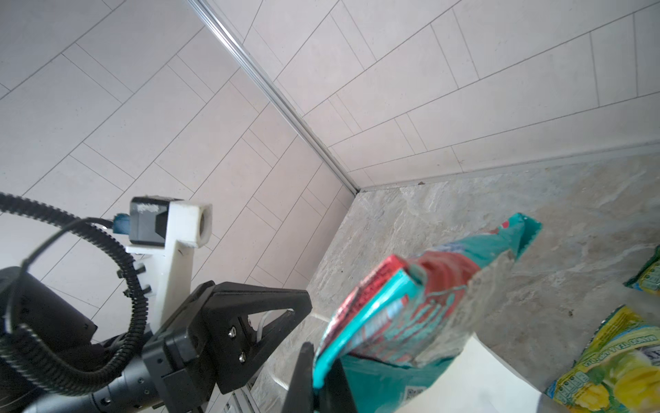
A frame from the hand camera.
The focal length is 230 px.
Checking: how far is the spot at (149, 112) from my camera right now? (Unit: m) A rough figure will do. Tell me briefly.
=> The spot at (149, 112) is at a depth of 0.59 metres.
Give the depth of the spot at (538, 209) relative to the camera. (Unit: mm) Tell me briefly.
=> The spot at (538, 209) is at a depth of 419 millimetres.
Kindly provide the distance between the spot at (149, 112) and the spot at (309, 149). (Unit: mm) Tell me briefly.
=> The distance from the spot at (149, 112) to the spot at (309, 149) is 471 millimetres.
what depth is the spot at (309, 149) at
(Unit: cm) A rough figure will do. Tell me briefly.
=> Measured from the camera, the spot at (309, 149) is 84 centimetres away.
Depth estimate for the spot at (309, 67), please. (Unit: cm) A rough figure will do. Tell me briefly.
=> The spot at (309, 67) has a depth from the camera of 61 centimetres.
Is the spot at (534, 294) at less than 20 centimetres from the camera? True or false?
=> False
